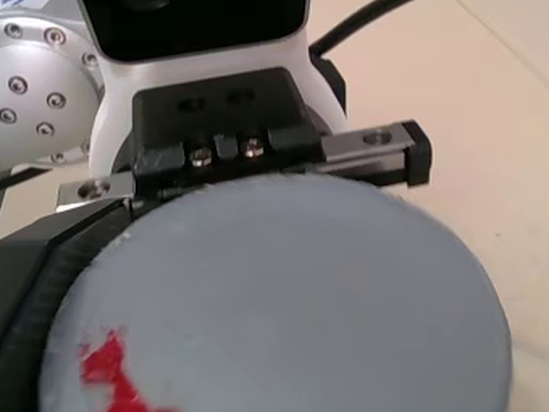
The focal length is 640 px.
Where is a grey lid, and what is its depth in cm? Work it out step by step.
Location: (317, 325)
Opposite edges: (44, 365), (511, 365)
Size in the image = 511 - 44 = 467 px
Real size ≈ 4.9 cm
Depth = focal length * real size / size in the image = 640 * 4.9 / 467 = 6.7 cm
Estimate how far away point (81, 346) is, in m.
0.07
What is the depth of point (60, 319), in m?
0.07
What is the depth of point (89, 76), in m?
0.21
